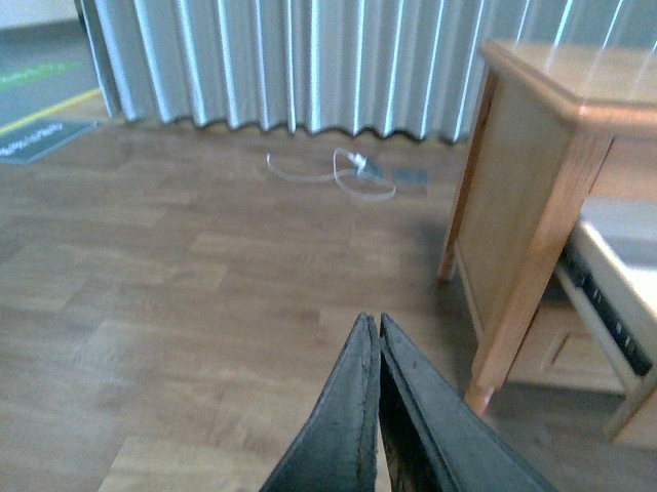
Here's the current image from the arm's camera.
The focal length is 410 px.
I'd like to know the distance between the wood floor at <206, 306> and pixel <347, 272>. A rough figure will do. 34 cm
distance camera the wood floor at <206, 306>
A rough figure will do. 89 cm
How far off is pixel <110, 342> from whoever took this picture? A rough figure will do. 80 cm
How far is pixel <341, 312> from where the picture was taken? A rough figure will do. 90 cm
